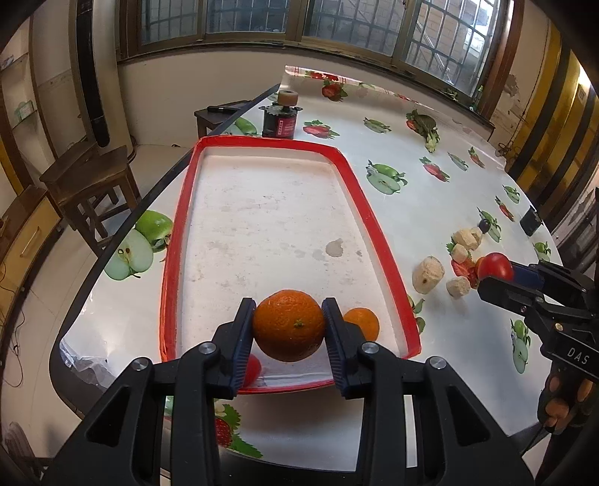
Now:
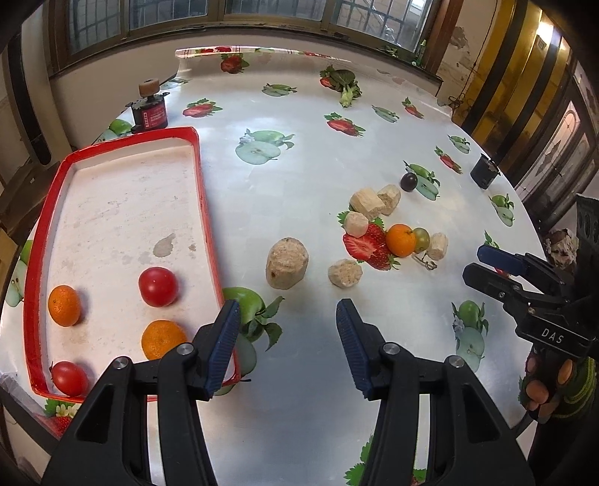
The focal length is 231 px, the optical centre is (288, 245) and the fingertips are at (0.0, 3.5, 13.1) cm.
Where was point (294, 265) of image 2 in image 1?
[439, 276]
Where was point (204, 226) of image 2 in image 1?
[375, 238]
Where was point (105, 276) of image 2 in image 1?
[277, 265]
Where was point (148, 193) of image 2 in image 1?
[305, 198]
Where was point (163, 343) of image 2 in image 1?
[371, 325]
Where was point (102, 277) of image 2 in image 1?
[273, 265]
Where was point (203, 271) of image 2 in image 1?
[371, 274]
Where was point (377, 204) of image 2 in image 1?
[472, 240]
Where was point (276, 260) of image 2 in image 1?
[429, 270]
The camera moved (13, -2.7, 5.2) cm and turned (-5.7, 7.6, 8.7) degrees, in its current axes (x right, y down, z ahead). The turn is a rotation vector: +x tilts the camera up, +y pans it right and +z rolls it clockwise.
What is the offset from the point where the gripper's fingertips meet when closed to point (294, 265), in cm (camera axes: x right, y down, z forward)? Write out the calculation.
Same point in image 1: (439, 276)
Lens distortion: too large to triangulate
Depth by eye ≈ 17.8 cm
Right of the camera = (x - centre x) · depth / focal length = (294 - 288) · 17.8 / 231 = 0.5 cm
Down from the camera = (y - centre y) · depth / focal length = (265 - 245) · 17.8 / 231 = 1.5 cm
Offset = (right, down, depth) - fingertips = (0.5, 1.5, 17.8) - (0.0, 3.5, 13.1) = (0.5, -2.0, 4.7) cm
Between the fingers? no
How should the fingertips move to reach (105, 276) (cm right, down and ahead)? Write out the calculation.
Same point in image 1: (277, 265)
Lens distortion: too large to triangulate
Depth by eye ≈ 16.2 cm
Right of the camera ≈ -16.9 cm
Down from the camera ≈ 2.9 cm
Offset = (right, down, depth) - fingertips = (-16.9, 2.9, 16.2) - (0.0, 3.5, 13.1) = (-16.9, -0.6, 3.1) cm
Between the fingers? no
